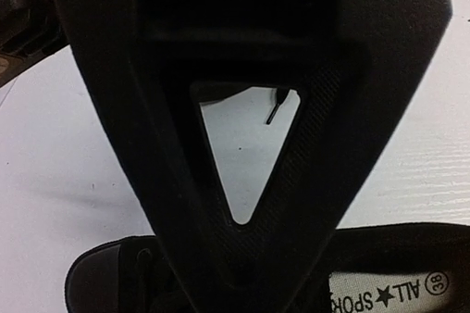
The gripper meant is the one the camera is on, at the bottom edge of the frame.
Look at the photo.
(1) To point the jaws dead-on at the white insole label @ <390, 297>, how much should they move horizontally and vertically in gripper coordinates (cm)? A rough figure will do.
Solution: right by 7 and down by 4
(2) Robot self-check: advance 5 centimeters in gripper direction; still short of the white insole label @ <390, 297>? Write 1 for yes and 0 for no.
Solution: 0
